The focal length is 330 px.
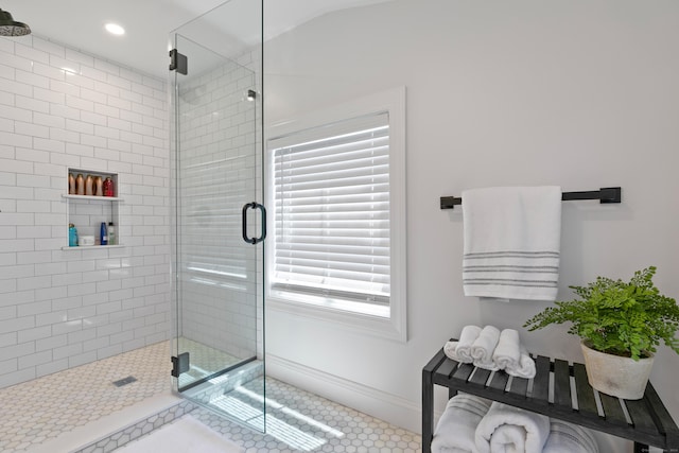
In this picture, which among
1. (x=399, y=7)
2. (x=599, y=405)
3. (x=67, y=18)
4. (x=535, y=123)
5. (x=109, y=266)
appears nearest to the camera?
(x=599, y=405)

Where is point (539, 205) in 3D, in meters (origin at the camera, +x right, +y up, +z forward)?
(0.83, 0.09, 1.37)

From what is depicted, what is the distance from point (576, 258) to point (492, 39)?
108 centimetres

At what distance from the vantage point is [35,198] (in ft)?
7.88

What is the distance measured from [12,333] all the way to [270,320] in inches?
69.9

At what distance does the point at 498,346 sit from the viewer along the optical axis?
134 centimetres

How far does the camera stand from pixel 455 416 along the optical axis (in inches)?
53.7

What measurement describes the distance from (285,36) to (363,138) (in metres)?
1.03

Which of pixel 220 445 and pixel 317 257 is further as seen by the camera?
pixel 317 257

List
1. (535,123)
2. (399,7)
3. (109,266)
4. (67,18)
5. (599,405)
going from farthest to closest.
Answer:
(109,266), (67,18), (399,7), (535,123), (599,405)

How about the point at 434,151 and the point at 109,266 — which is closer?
the point at 434,151

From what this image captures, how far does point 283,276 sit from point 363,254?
2.36 ft

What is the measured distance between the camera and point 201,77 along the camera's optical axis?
2.01m

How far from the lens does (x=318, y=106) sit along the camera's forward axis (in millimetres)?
2172

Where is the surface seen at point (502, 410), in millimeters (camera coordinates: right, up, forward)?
(616, -694, 1248)

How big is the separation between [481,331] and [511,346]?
0.17 metres

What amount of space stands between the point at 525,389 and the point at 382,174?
124 cm

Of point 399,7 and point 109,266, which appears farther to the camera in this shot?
point 109,266

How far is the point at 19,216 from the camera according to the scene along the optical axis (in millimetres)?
2330

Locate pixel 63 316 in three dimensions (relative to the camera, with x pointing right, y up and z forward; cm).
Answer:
(-213, -70, 254)

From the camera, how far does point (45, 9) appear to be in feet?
6.95

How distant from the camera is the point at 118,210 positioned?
2.88 meters

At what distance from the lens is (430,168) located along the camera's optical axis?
175 cm
